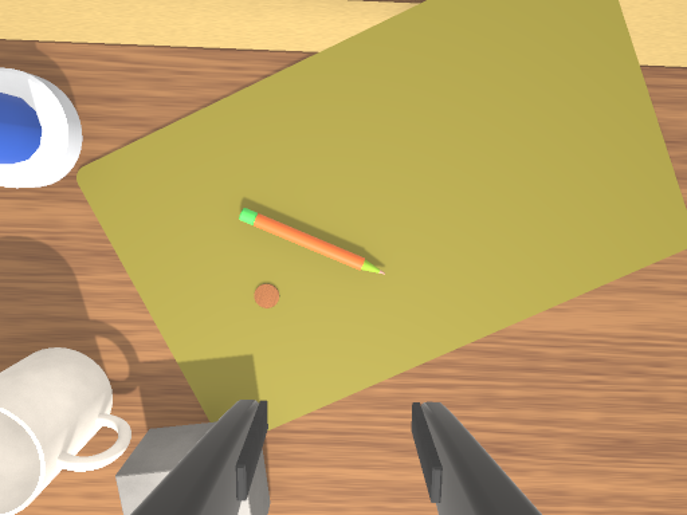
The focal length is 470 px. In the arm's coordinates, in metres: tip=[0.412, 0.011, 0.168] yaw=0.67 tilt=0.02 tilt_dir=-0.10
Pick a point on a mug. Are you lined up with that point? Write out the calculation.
Mug: at (55, 420)
Going straight down, the gripper lands at: (337, 255)
Offset right in the picture ≈ -0.205 m
Offset up in the picture ≈ -0.114 m
Picture right, in the arm's axes = (cos(yaw), sin(yaw)) = (cos(0.67), sin(0.67)) = (0.784, 0.621)
Picture up, in the arm's axes = (-sin(yaw), cos(yaw)) = (-0.621, 0.784)
Move = offset right · picture right + offset up · picture up = -0.205 · (0.784, 0.621) + (-0.114) · (-0.621, 0.784) = (-0.090, -0.217) m
New position = tip + move = (0.412, 0.011) + (-0.090, -0.217) = (0.322, -0.206) m
Distance to move = √((-0.090)² + (-0.217)²) = 0.235 m
Lined up (within 0.02 m)? 0.235 ≥ 0.02, so no
